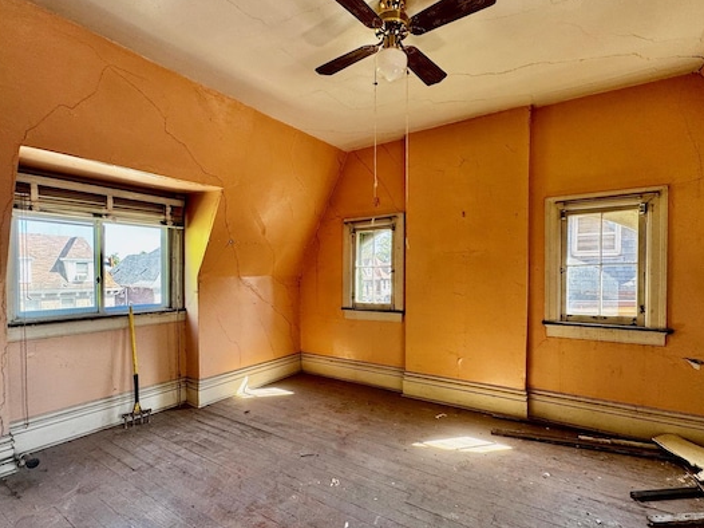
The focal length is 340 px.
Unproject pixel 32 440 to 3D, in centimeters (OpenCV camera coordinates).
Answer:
(-231, 129, 252)

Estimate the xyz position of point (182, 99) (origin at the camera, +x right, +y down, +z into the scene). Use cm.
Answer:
(-120, -116, 258)

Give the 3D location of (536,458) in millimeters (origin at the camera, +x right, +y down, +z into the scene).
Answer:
(1306, 1382, 2271)

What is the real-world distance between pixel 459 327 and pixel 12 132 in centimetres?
346

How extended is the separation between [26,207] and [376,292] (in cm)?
306

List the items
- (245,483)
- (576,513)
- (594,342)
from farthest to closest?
1. (594,342)
2. (245,483)
3. (576,513)

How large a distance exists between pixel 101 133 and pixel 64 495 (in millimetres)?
2219

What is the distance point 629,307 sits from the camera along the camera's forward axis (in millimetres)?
2563

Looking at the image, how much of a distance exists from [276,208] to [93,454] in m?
2.57

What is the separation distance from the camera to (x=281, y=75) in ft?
8.27

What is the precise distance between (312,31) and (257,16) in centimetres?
30

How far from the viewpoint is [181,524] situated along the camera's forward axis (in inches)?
68.4

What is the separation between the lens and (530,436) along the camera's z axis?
254cm

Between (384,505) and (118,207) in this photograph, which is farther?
(118,207)

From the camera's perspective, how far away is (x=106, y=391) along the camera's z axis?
294 cm

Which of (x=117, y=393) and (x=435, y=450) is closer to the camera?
(x=435, y=450)

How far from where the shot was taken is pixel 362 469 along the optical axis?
221 cm

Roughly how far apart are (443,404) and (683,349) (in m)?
1.93

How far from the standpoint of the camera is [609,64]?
2.34m

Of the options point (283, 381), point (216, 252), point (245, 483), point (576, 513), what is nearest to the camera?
point (576, 513)

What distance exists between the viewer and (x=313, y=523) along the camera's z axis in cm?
173

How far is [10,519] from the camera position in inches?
71.7

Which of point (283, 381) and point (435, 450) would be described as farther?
point (283, 381)
